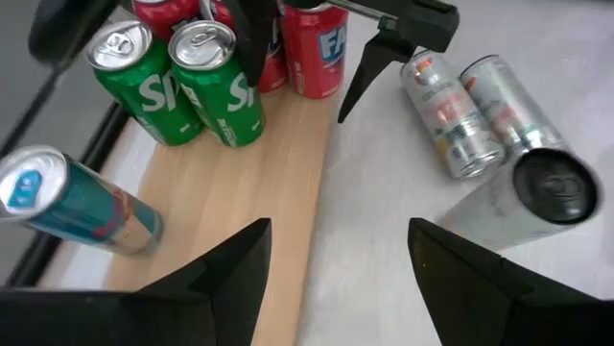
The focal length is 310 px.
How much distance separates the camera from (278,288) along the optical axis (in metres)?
0.286

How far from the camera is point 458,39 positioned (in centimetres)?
45.2

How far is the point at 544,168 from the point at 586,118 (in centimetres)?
28.0

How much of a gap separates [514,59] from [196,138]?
1.457ft

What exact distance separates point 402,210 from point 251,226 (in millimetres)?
287

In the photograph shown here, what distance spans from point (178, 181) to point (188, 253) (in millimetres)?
80

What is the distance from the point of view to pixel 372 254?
339mm

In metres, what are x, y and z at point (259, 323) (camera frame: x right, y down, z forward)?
(-0.045, 0.131, 0.275)

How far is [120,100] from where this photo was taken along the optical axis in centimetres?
27.3

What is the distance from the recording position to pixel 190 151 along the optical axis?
1.145 ft

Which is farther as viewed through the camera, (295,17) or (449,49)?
(449,49)

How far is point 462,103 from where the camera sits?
343mm

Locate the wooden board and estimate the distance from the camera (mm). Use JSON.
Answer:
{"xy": [250, 183], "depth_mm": 331}

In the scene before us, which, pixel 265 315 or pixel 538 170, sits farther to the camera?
pixel 265 315

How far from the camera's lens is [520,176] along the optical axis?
205mm

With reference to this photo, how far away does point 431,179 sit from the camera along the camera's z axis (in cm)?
37.0

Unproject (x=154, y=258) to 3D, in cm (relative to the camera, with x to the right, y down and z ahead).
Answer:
(-15.2, 8.0, 30.3)

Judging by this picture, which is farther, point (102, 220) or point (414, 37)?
point (102, 220)
